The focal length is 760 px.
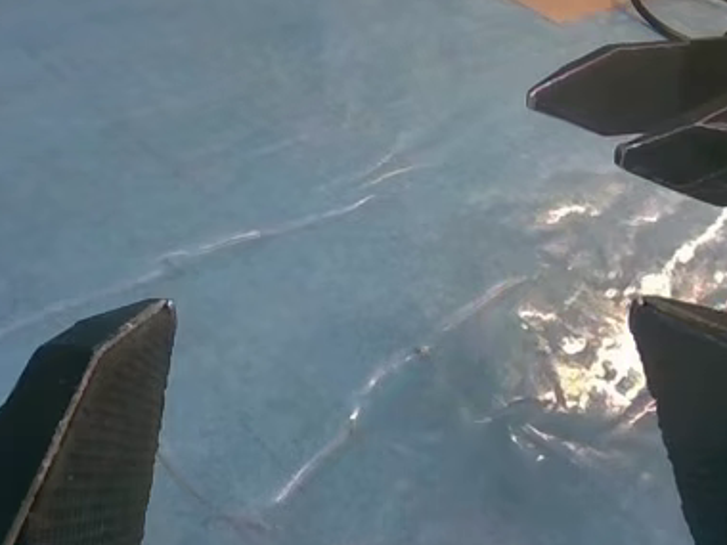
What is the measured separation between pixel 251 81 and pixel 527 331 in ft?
0.514

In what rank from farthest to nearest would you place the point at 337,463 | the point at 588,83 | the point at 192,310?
the point at 588,83
the point at 192,310
the point at 337,463

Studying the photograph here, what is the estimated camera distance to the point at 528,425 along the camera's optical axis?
20.6 centimetres

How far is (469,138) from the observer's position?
330 mm

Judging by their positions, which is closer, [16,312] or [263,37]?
[16,312]

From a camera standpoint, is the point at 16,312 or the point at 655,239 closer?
the point at 16,312

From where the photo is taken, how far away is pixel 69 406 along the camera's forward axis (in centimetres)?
7.0

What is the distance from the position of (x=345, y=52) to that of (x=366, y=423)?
22.5cm

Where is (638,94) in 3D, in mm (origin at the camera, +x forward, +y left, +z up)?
(231, -84, 55)

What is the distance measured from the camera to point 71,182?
0.225 m

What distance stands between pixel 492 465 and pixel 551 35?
0.360 meters

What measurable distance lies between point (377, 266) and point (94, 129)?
0.108 metres

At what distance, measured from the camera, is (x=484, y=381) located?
21.5cm

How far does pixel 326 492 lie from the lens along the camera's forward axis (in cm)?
17.0

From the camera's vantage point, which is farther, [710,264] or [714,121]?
[710,264]

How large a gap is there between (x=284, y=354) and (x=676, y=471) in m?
0.120

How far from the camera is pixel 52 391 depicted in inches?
2.86

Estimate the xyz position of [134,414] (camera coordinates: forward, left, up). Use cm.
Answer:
(8.7, 2.7, -1.7)

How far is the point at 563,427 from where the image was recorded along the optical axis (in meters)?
0.210

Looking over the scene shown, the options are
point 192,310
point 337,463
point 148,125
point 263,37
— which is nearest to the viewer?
point 337,463

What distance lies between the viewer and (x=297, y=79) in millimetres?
325

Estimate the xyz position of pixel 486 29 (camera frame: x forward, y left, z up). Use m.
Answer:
(0.450, -0.075, 0.146)

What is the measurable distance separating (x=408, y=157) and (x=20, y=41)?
0.158 m
